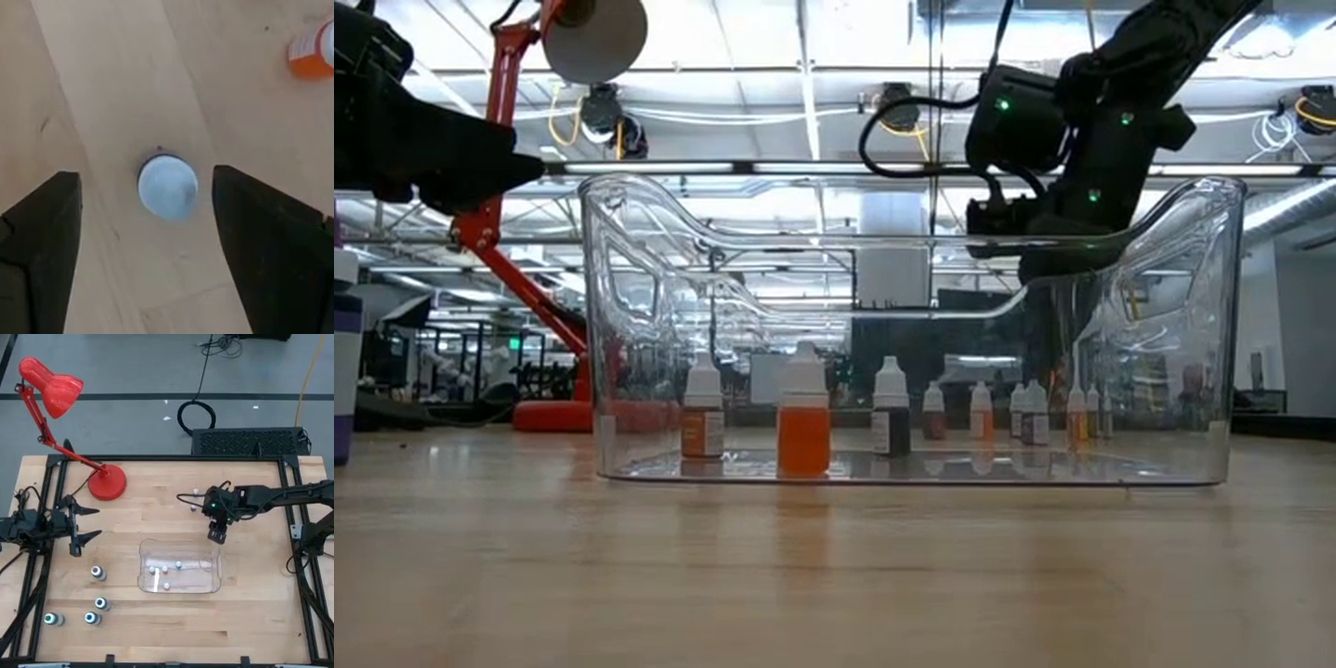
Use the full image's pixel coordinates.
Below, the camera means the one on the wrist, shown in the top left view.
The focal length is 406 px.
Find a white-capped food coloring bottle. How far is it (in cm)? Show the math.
Pixel: (169, 185)
Edge pixels: (139, 171), (195, 200)
Size in pixels = √((195 − 139)² + (200 − 171)²) = 63 px
Real size ≈ 1.8 cm
Depth = focal length × real size / size in pixels = 406 × 1.8 / 63 = 11.6 cm
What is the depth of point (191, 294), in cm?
14.6
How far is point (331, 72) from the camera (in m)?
0.127
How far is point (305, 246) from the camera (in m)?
0.064
